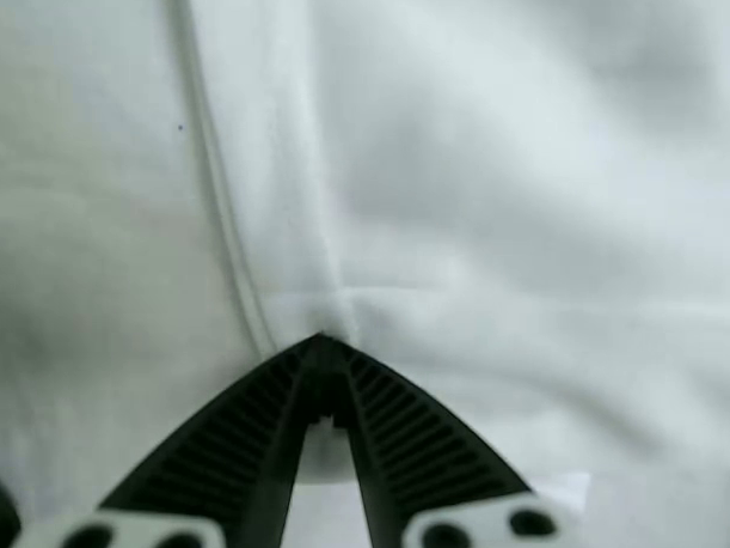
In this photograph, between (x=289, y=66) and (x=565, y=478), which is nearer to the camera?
(x=289, y=66)

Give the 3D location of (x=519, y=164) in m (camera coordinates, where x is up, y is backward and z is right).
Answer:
(0.024, -0.117, 0.033)

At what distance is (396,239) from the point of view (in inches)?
4.75

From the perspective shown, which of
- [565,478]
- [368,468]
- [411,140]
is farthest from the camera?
[565,478]

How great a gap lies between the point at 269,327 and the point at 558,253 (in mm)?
69

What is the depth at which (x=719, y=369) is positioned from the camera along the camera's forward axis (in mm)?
141

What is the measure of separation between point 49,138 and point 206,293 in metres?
0.04

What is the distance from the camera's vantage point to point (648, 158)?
12.4cm

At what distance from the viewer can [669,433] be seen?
0.14 m

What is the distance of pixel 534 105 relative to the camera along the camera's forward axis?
0.378 ft

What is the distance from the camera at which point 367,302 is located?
4.85 inches

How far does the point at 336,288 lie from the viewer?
12.1 cm

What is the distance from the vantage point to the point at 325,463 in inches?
5.15

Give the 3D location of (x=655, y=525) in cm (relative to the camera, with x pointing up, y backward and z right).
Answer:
(-7.0, -15.2, 8.1)

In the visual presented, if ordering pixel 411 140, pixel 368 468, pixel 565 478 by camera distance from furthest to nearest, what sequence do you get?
pixel 565 478, pixel 411 140, pixel 368 468

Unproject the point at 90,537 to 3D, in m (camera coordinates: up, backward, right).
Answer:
(-0.036, -0.073, -0.037)

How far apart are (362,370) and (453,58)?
6.7 centimetres

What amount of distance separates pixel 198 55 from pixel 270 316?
55 millimetres

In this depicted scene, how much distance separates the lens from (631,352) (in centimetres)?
13.6

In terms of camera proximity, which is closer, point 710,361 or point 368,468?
point 368,468

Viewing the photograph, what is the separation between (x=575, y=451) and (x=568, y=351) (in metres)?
0.03

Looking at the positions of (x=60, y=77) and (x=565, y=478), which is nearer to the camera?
(x=60, y=77)

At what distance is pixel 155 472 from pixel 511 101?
9.8cm
